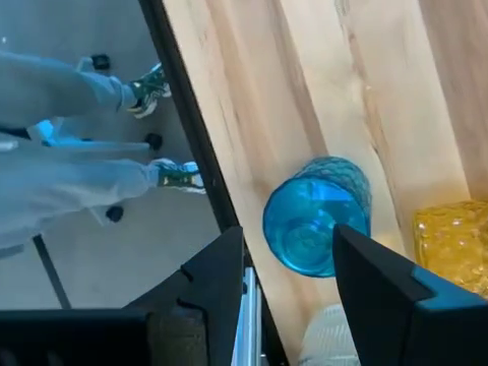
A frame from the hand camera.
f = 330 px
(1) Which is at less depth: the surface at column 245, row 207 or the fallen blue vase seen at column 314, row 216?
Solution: Comparing the surface at column 245, row 207 with the fallen blue vase seen at column 314, row 216, the nearer to the camera is the fallen blue vase seen at column 314, row 216.
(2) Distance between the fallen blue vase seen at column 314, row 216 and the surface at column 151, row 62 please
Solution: Going straight from the fallen blue vase seen at column 314, row 216 to the surface at column 151, row 62 covers 123.0cm.
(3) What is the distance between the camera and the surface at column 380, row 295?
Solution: Seen from the camera, the surface at column 380, row 295 lies at a depth of 7.1cm.
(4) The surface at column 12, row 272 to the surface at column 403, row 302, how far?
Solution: The actual distance between the surface at column 12, row 272 and the surface at column 403, row 302 is close to 216.3cm.
